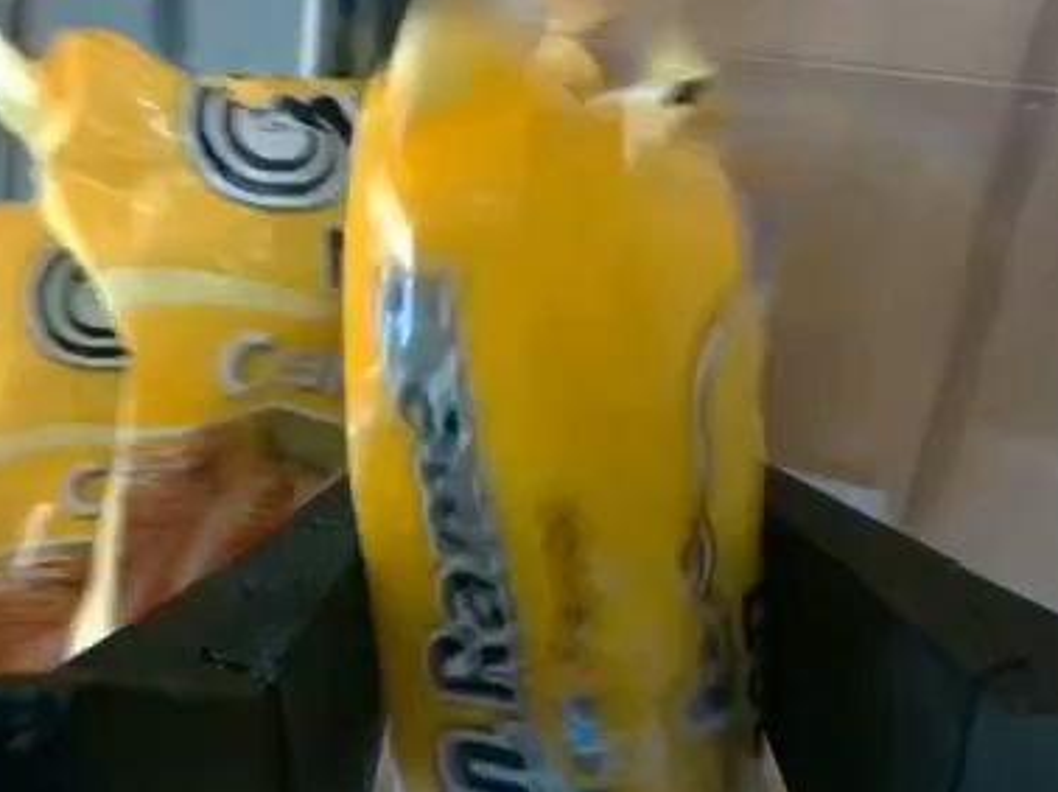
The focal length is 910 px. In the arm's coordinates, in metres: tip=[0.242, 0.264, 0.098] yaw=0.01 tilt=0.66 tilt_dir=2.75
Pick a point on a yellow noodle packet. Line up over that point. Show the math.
Yellow noodle packet: pixel (558, 463)
Going straight down, the gripper lands at: (807, 379)
Offset right in the picture ≈ 0.017 m, after correcting for the viewing angle (in raw pixels, the point is left of the landing spot)
Offset up in the picture ≈ 0.012 m, after correcting for the viewing angle (in raw pixels, the point is below the landing spot)
Picture right, in the arm's axes = (cos(yaw), sin(yaw)) = (cos(0.01), sin(0.01)) = (1.000, 0.010)
Picture up, in the arm's axes = (-sin(yaw), cos(yaw)) = (-0.010, 1.000)
Move = offset right · picture right + offset up · picture up = 0.017 · (1.000, 0.010) + 0.012 · (-0.010, 1.000) = (0.017, 0.012) m
Target = tip + move = (0.242, 0.264) + (0.017, 0.012) = (0.259, 0.276) m
Length of the move = √(0.017² + 0.012²) = 0.021 m
Lined up before the move (within 0.02 m)? 0.021 ≥ 0.02, so no
